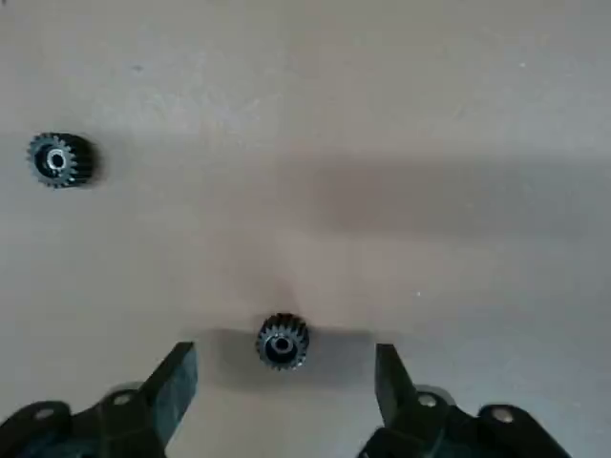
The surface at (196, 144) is 0 cm above the table.
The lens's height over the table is 15 cm.
